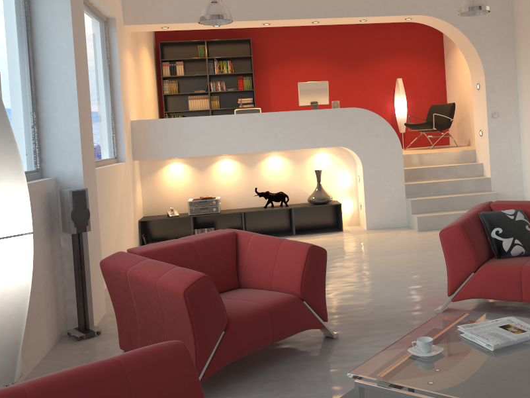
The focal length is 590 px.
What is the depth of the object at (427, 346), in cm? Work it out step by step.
Edge pixels: (407, 349), (443, 349)
Real size ≈ 17.9 cm
Size in the image = 443 - 407 = 36 px
Depth = focal length × real size / size in the image = 590 × 17.9 / 36 = 293.4 cm
